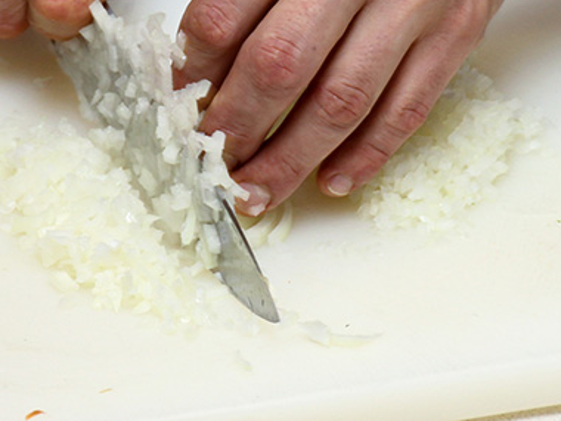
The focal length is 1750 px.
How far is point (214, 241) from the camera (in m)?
0.741
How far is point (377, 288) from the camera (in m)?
0.746
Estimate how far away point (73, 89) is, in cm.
85.8
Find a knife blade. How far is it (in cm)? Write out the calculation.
Position in the image: (140, 114)
Edges: (90, 8), (276, 321)
Size in the image = sqrt((276 - 90)**2 + (321 - 8)**2) = 364 px
Real size ~ 16.2 cm
Distance from the camera = focal length * real size / size in the image = 1750 * 16.2 / 364 = 77.9 cm
